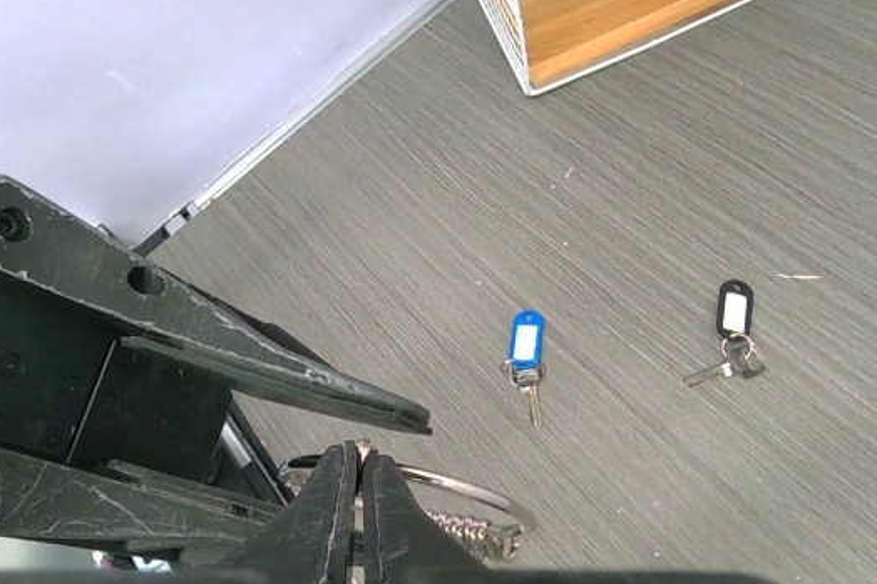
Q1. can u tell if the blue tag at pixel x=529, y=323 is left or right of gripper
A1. The answer is right.

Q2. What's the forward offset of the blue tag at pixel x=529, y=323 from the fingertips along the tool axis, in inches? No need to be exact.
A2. The blue tag at pixel x=529, y=323: 11 in.

